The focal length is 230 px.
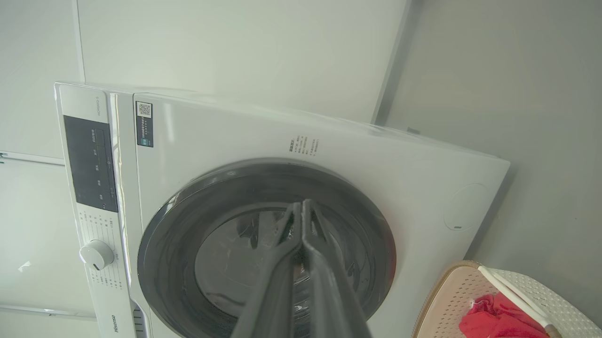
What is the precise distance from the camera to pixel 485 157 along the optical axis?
43.5 centimetres

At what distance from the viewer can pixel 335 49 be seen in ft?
2.706

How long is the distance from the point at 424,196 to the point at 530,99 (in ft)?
0.907

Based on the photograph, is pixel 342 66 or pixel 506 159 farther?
pixel 342 66

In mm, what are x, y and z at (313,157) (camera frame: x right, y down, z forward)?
(20, -50, 369)

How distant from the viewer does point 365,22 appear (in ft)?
2.642

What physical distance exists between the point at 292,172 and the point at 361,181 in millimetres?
134

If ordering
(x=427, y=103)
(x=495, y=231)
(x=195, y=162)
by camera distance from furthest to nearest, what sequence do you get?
(x=427, y=103) > (x=495, y=231) > (x=195, y=162)

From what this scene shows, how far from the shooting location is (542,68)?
1.285 ft

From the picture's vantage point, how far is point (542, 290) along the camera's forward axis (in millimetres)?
352

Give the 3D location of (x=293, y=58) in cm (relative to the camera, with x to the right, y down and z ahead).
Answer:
(-2.6, -46.3, 81.9)

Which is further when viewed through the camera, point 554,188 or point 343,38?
point 343,38

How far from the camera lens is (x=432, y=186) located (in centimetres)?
43.8

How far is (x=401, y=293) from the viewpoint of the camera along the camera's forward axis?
1.818 feet

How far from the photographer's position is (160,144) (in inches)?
13.15

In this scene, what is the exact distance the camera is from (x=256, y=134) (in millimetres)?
344

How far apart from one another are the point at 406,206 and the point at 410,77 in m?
0.617

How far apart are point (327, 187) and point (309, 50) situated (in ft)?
2.213

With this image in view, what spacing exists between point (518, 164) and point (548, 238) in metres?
0.151

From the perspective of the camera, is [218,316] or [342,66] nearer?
[218,316]

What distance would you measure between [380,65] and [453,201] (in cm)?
63.8

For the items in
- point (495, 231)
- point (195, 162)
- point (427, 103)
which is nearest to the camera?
point (195, 162)

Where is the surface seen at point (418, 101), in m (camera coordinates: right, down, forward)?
(0.403, -0.300, 0.783)
